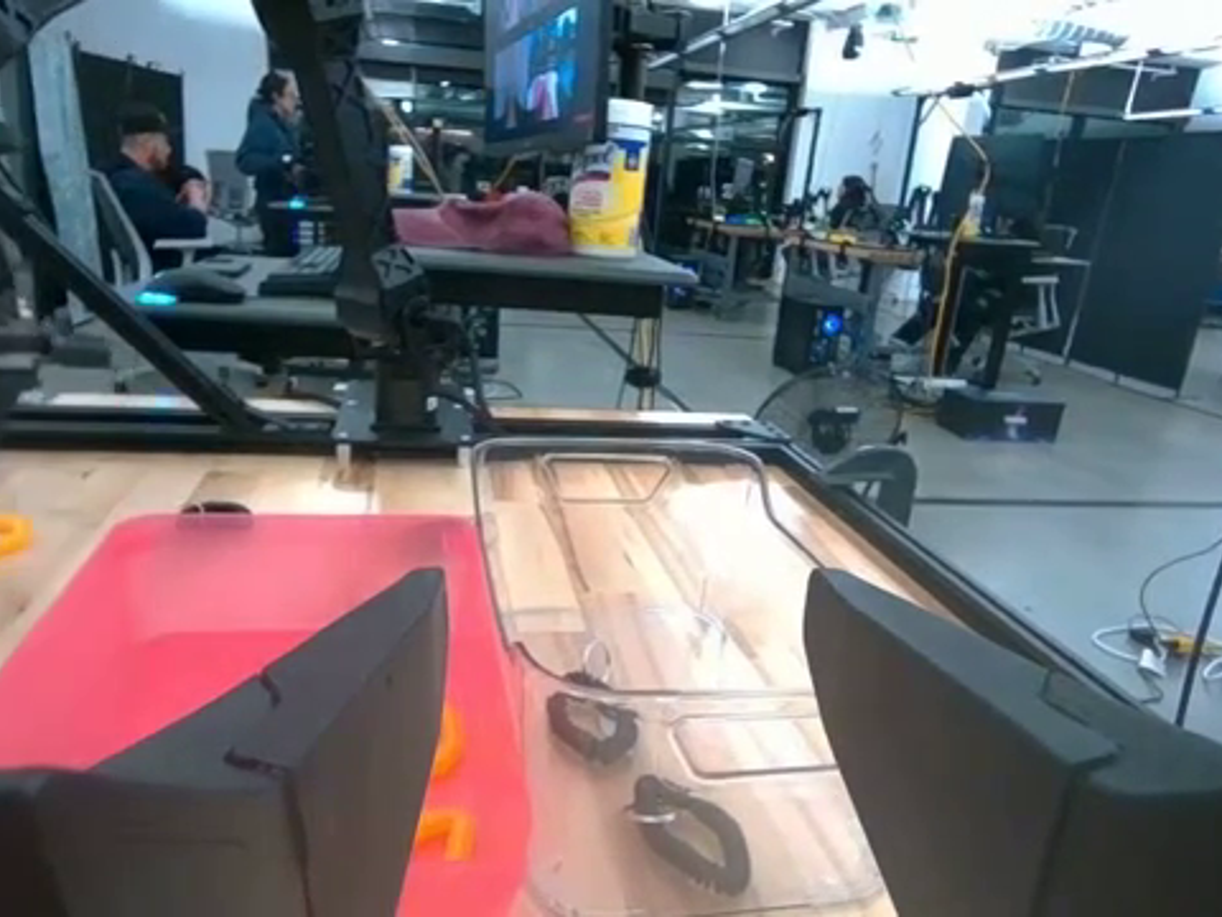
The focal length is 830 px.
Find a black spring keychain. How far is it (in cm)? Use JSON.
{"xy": [660, 803], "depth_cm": 35.9}
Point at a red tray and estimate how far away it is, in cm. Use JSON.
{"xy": [197, 599], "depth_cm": 44.4}
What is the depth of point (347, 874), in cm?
6.8
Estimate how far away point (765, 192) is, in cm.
510.4
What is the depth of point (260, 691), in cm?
7.0
